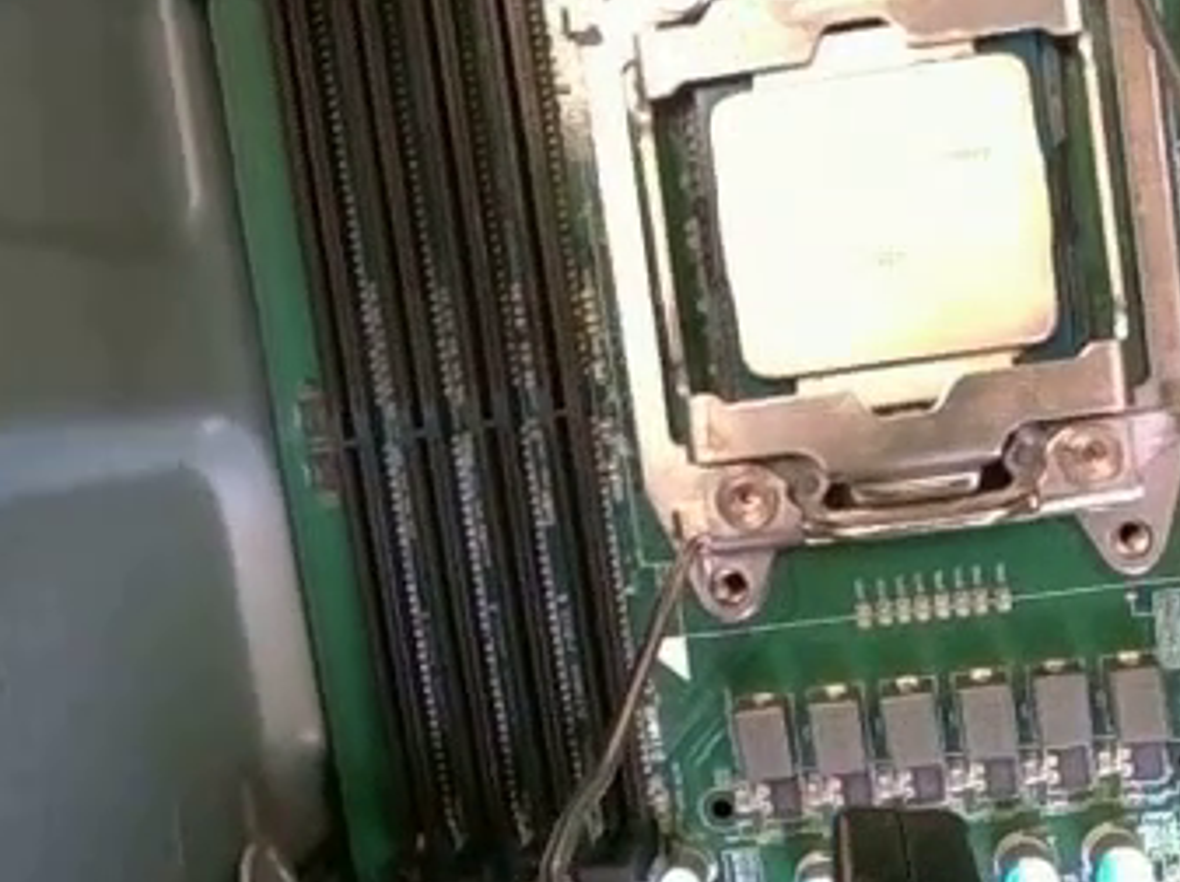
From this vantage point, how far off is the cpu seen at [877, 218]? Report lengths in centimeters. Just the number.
18.1
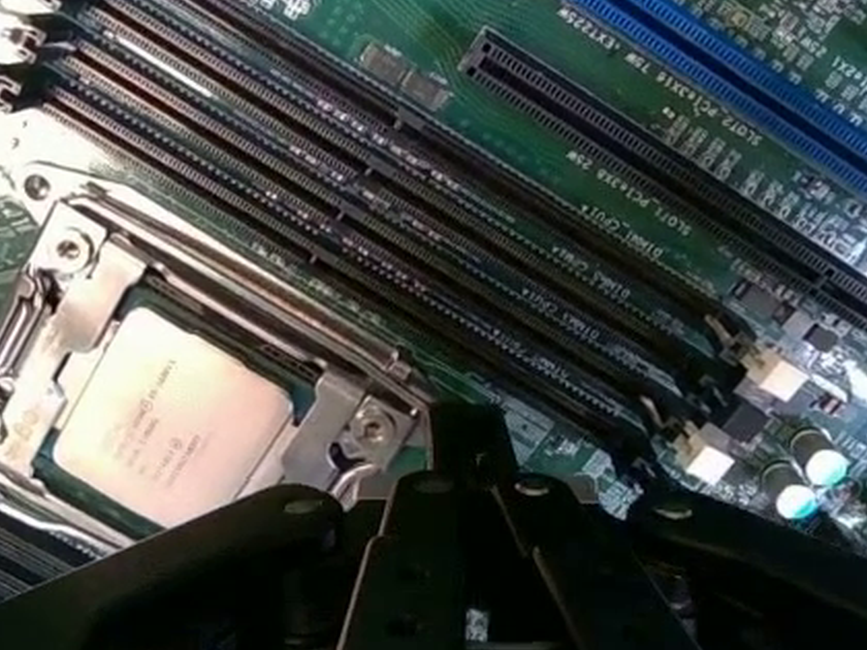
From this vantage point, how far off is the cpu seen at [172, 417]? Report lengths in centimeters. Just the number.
16.3
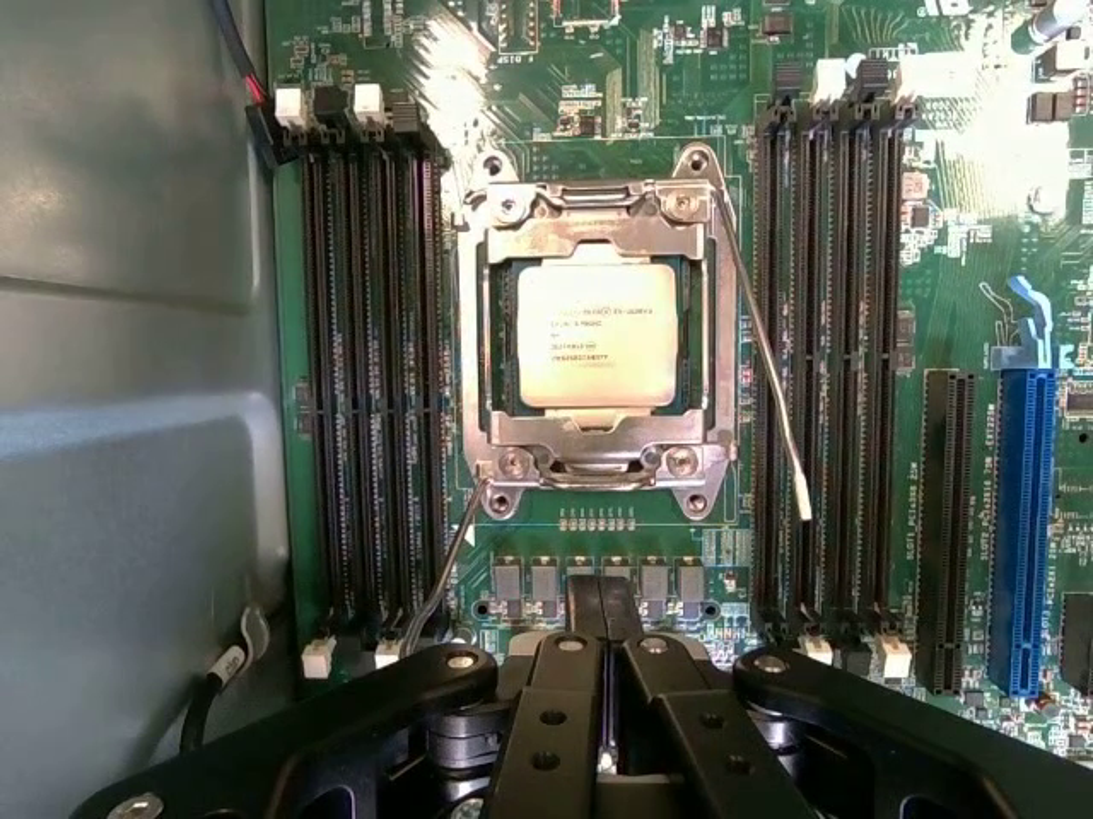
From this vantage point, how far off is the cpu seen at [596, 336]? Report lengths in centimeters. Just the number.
18.0
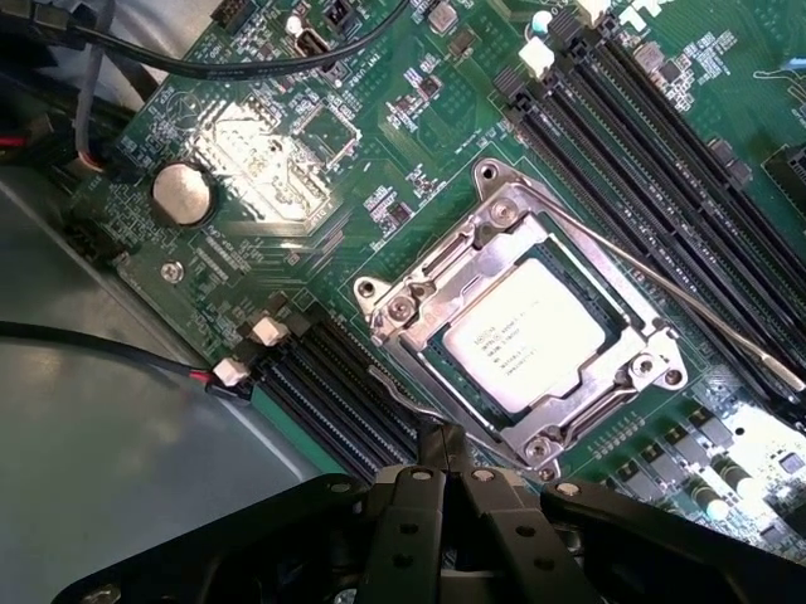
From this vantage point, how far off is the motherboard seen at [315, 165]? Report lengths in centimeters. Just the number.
16.5
